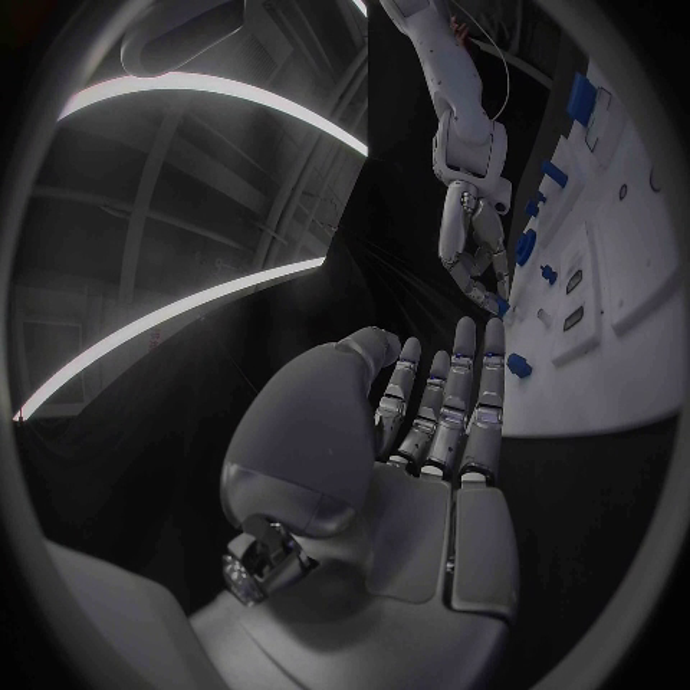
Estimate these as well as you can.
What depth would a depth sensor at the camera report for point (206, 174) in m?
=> 1.27 m
